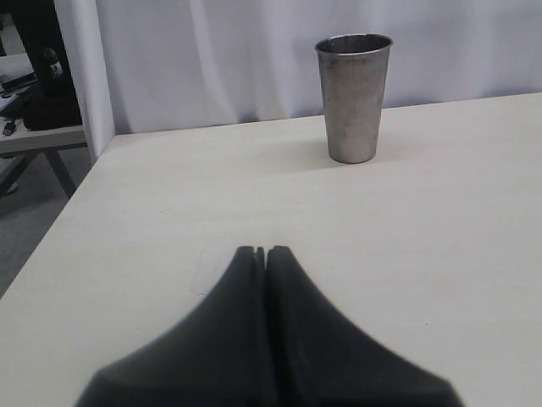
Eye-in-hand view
A string stretched from the spot at pixel x=142, y=206 to the spot at pixel x=97, y=59 would measure 26 cm.
The camera depth at the spot at pixel x=142, y=206 is 51 cm.
Looking through the camera, the spot at pixel x=420, y=125 is about 61 cm away.
Of the spot at pixel x=201, y=158 and the spot at pixel x=486, y=317, the more distant from the viewpoint is the spot at pixel x=201, y=158.
The spot at pixel x=109, y=303 appears at a camera distance of 38 cm.
Between the spot at pixel x=482, y=151 and the spot at pixel x=97, y=59, the object deeper in the scene is the spot at pixel x=97, y=59.
The straight-line distance between the spot at pixel x=201, y=158 and the spot at pixel x=420, y=125 is 32 cm.
